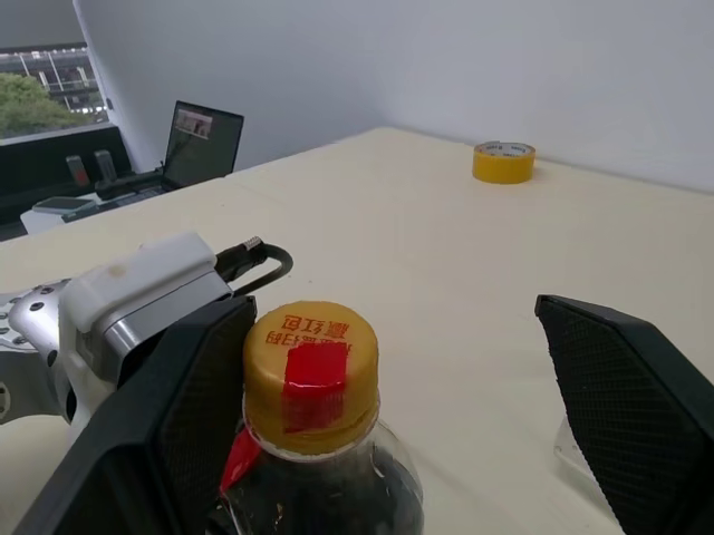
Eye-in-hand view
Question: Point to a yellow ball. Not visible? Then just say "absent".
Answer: absent

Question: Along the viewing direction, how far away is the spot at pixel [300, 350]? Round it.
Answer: About 0.09 metres

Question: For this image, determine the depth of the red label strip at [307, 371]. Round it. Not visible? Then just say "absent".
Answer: About 0.08 metres

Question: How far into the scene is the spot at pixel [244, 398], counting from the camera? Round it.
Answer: About 0.09 metres

